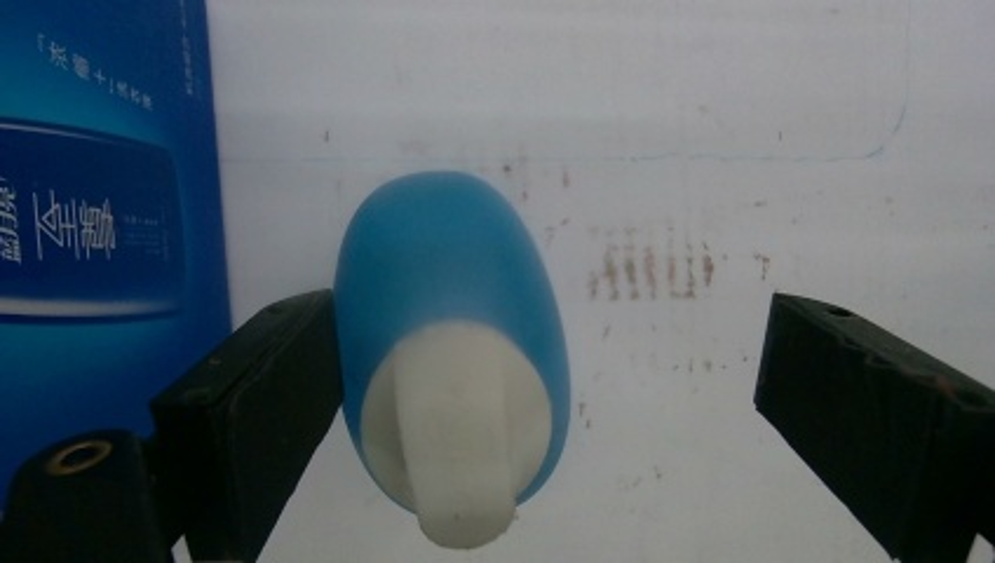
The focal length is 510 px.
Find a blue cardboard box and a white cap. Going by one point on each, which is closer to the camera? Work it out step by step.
Blue cardboard box: at (116, 315), depth ≈ 17.1 cm
White cap: at (458, 416), depth ≈ 8.0 cm
Compare the depths: 8.0 < 17.1
Closer: white cap
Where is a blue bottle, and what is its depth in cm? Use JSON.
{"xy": [451, 329], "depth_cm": 9.2}
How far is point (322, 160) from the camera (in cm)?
26.2
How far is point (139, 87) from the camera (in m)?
0.190
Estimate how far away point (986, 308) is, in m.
0.303
